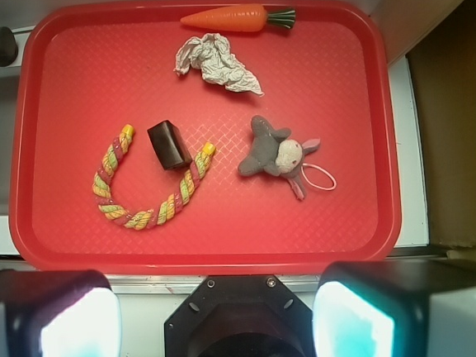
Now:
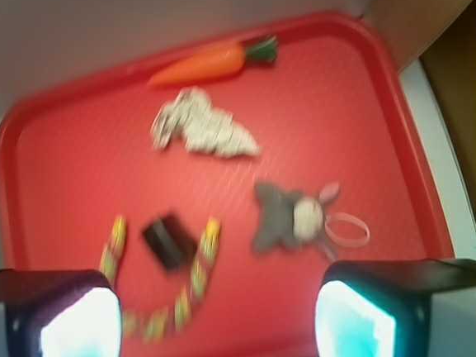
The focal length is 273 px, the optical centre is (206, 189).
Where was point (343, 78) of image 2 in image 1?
[342, 60]
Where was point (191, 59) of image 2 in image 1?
[223, 10]
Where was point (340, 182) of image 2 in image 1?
[321, 140]
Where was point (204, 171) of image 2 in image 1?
[211, 104]
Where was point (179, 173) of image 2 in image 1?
[189, 101]
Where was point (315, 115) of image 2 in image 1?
[313, 82]
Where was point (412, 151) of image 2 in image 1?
[385, 127]
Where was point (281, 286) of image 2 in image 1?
[254, 212]
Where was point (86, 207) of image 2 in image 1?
[100, 111]
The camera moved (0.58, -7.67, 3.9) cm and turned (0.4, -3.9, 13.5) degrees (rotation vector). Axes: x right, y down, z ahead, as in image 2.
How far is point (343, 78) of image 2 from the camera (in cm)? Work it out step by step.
In image 1: (342, 60)
Lens distortion: too large to triangulate
Depth ≈ 26.2 cm
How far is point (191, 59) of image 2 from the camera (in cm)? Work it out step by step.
In image 1: (223, 10)
Lens distortion: too large to triangulate
Depth ≈ 26.9 cm
